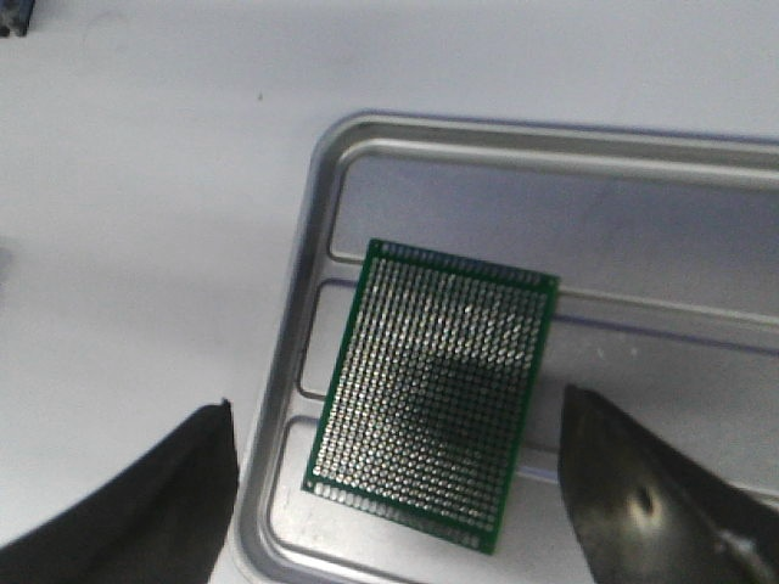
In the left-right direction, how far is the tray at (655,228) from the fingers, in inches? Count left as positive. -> -3.0
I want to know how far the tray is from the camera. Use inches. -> 6.9
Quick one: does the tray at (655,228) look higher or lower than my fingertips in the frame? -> higher
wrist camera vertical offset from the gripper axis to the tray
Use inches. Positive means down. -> -0.9
